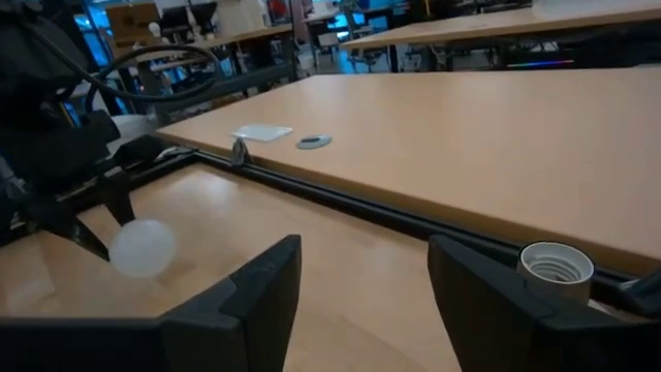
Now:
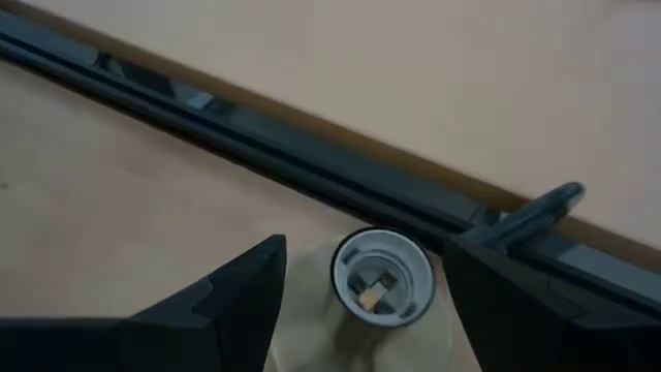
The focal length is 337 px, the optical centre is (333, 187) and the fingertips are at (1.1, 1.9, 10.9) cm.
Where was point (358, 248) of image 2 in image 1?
[534, 256]
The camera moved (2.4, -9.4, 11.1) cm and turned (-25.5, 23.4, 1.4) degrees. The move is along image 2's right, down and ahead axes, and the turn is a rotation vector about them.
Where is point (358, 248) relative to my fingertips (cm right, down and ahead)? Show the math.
Match in image 1: (534, 256)
Lens distortion: small
Without the rotation = (534, 256) rotated by (25.5, -23.4, -1.4) degrees = (376, 99)
Shift in y = 99 - 248 = -149 px
Pixels from centre = 99 - 187 = -88 px
Depth = (focal length * move down - pixels from centre * move ahead) / shift = (337 * (-9.4) - (-88) * 11.1) / (-149) = (-3167.8 - (-976.8)) / (-149) = -2191 / (-149) = 14.7 cm
Right of the camera = (x - centre x) * depth / focal length = (358 - 333) * 14.7 / 337 = 1.1 cm
Down from the camera = (y - centre y) * depth / focal length = (248 - 187) * 14.7 / 337 = 2.7 cm
From the fingertips = (right, down, depth) - fingertips = (1.1, 2.7, 14.7) - (1.1, 1.9, 10.9) = (0.0, 0.8, 3.8) cm
Would closing now pinch that exact spot? no
